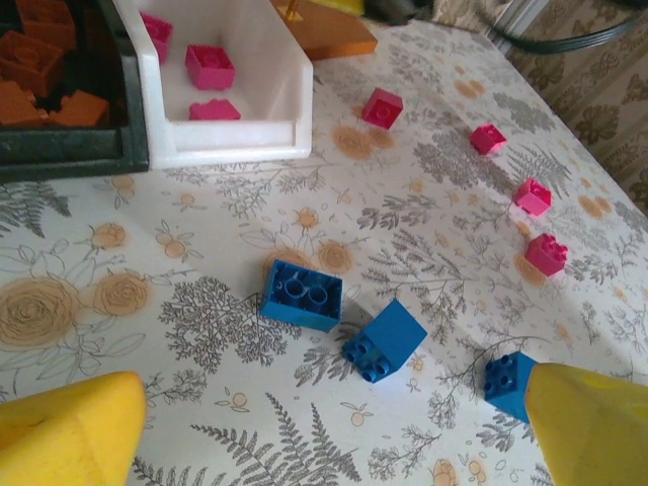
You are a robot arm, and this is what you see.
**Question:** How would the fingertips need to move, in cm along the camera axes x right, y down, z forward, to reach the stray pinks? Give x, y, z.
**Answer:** (22.8, -8.7, 34.3)

